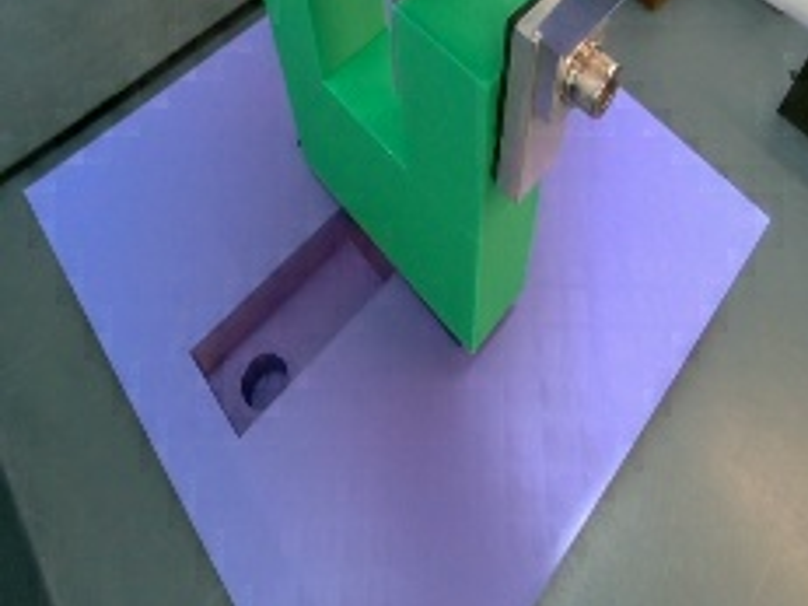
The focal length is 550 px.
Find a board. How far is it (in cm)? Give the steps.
Position in the image: (613, 408)
Endpoints: (78, 152), (610, 482)
Size in pixels = √((610 − 78)² + (482 − 152)²) = 626 px
Physical size ≈ 24.3 cm
Depth = focal length × physical size / size in pixels = 550 × 24.3 / 626 = 21.3 cm
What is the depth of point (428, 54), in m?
0.133
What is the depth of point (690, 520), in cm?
23.5
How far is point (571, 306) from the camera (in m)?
0.217
